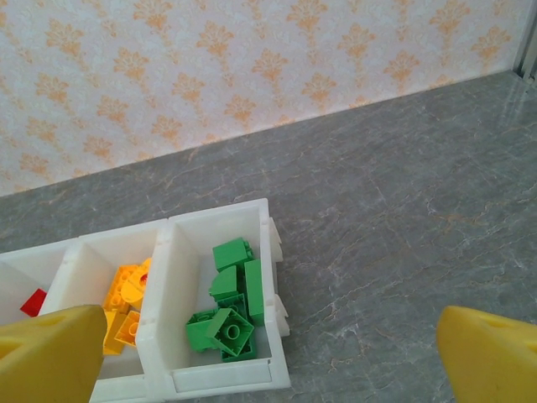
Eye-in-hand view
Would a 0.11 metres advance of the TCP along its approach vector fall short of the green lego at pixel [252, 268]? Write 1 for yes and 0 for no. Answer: 1
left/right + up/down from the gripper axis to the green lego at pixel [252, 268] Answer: 0.022 metres left / 0.157 metres down
